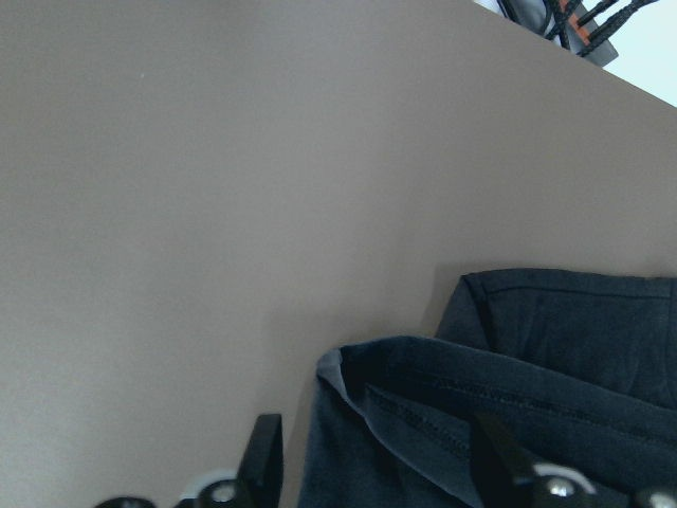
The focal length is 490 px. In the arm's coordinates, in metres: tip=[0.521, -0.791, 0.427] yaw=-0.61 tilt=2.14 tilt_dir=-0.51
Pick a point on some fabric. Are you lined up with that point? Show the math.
Fabric: at (565, 354)
Going straight down, the gripper lands at: (379, 431)
Gap right in the picture ≈ 0.147 m
Gap up in the picture ≈ 0.018 m
Picture right, in the arm's axes = (cos(yaw), sin(yaw)) = (cos(-0.61), sin(-0.61)) = (0.820, -0.573)
Picture up, in the arm's axes = (-sin(yaw), cos(yaw)) = (0.573, 0.820)
Move = gap right × picture right + gap up × picture up = 0.147 × (0.820, -0.573) + 0.018 × (0.573, 0.820) = (0.131, -0.069) m
Goal = tip + move = (0.521, -0.791) + (0.131, -0.069) = (0.652, -0.860) m
Length of the move = √(0.131² + (-0.069)²) = 0.148 m
Lined up (within 0.02 m)? 0.148 ≥ 0.02, so no
